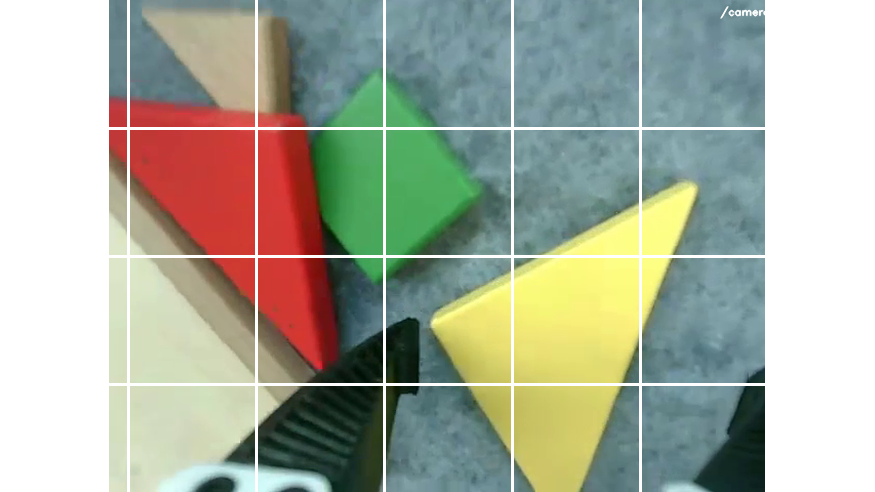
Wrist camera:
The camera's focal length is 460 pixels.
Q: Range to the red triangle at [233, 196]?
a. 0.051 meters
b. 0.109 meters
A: b.
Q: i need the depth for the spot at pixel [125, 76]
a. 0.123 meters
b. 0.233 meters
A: a.
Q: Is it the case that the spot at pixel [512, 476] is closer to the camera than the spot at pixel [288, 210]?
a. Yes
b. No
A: b.
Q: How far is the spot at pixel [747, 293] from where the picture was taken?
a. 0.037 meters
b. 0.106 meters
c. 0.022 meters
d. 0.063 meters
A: b.
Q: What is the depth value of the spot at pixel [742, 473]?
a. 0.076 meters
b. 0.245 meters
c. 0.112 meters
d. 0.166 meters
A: a.
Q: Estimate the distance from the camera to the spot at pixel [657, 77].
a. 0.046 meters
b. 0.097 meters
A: b.
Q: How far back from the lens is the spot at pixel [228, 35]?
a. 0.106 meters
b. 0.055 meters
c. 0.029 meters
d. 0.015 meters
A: a.
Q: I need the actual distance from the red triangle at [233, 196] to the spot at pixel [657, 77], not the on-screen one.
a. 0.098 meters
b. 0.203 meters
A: a.
